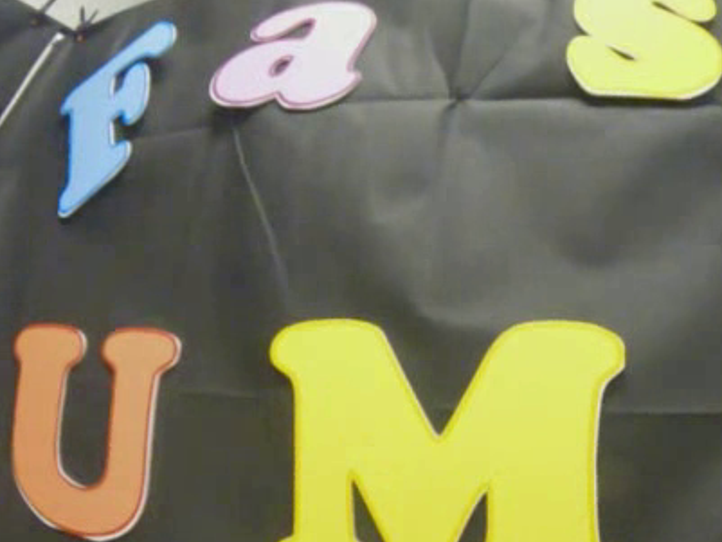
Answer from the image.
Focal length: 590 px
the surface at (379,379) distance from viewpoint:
54.8 cm
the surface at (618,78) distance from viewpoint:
58.8 cm
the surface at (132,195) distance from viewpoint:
75.3 cm
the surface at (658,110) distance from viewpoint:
55.7 cm
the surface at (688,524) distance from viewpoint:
39.8 cm
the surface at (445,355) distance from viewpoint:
53.4 cm
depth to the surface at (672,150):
53.4 cm
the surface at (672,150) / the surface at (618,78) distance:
12.8 cm
